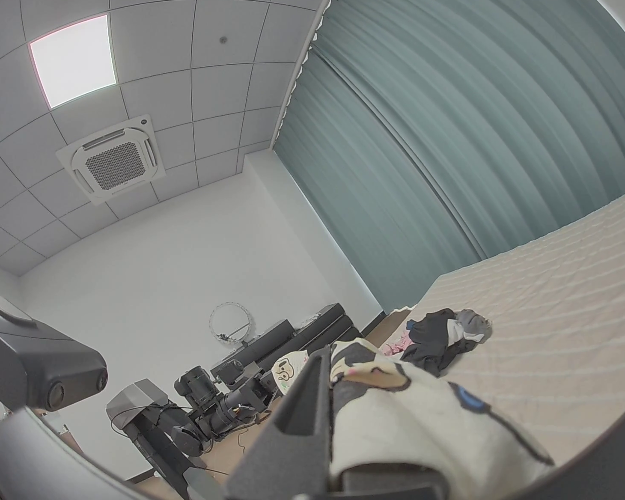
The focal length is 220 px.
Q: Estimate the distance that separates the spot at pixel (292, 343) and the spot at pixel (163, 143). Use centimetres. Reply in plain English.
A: The real-world distance between the spot at pixel (292, 343) and the spot at pixel (163, 143) is approximately 254.8 centimetres.
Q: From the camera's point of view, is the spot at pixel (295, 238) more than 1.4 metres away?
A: yes
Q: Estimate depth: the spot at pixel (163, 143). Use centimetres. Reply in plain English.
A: From the lens, the spot at pixel (163, 143) is about 192.1 centimetres away.
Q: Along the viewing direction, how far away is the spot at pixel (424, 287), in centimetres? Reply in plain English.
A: The range from the camera to the spot at pixel (424, 287) is 208.6 centimetres.
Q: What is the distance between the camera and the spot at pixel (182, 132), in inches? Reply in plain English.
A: In this image, the depth of the spot at pixel (182, 132) is roughly 76.8 inches.
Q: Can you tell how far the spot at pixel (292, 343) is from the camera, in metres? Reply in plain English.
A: The camera sees the spot at pixel (292, 343) at a depth of 2.360 metres.
